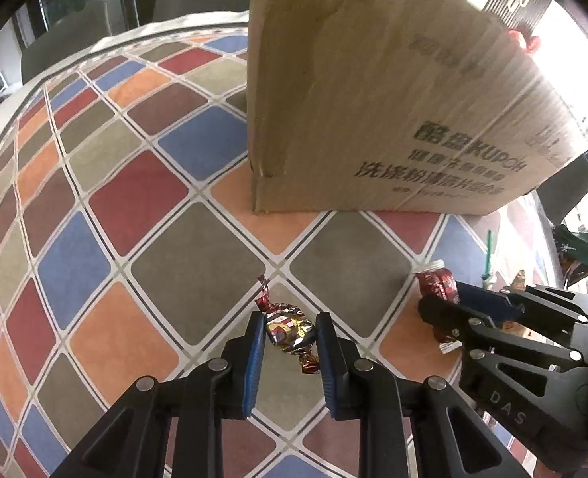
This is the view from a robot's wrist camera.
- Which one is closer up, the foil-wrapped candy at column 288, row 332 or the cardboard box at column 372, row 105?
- the cardboard box
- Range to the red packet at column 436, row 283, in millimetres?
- about 138 mm
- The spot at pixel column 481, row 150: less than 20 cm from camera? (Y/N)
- Y
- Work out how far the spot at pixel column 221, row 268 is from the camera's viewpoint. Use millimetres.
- about 142 mm
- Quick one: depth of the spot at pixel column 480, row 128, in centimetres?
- about 8 cm
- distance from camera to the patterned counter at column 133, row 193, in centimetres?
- about 15 cm
